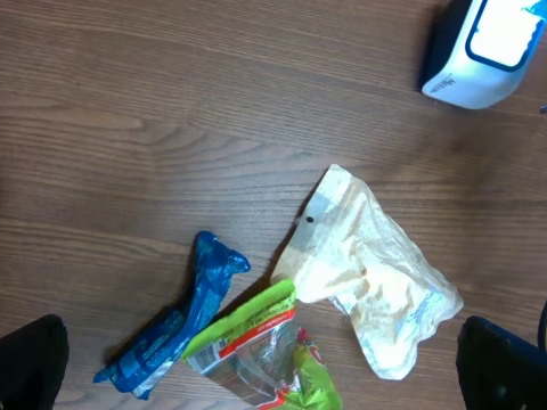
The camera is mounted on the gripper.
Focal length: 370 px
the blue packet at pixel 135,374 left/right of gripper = left
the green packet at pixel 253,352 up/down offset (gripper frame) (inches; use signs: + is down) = 7.9
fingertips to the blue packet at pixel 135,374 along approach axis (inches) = 6.6
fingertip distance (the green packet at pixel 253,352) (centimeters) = 26.9
